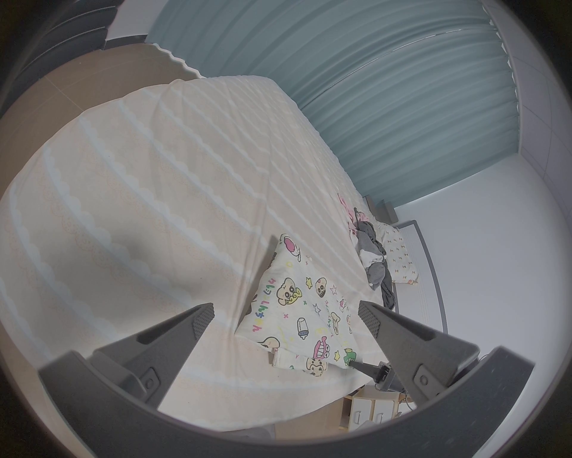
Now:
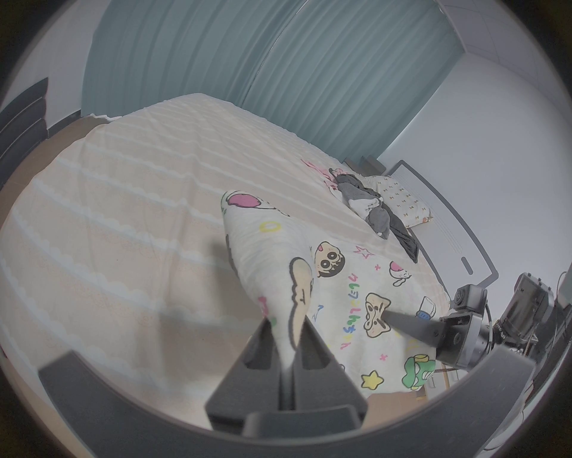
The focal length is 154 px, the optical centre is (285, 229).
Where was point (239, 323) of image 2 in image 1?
hidden
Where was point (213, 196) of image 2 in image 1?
[276, 225]
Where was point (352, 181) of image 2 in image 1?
[369, 232]
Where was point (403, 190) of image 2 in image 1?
[404, 248]
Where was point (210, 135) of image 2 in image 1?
[278, 146]
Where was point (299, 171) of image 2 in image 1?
[335, 209]
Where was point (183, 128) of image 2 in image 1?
[258, 127]
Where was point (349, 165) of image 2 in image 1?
[368, 204]
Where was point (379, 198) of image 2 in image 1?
[384, 255]
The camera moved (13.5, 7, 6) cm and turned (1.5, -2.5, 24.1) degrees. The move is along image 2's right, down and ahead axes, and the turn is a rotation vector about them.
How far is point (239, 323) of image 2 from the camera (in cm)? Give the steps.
In image 1: hidden, so can't triangulate
Depth by eye ~ 16.5 cm
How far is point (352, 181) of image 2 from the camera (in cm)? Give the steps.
In image 1: (369, 232)
Lens distortion: too large to triangulate
Depth by eye ~ 70.6 cm
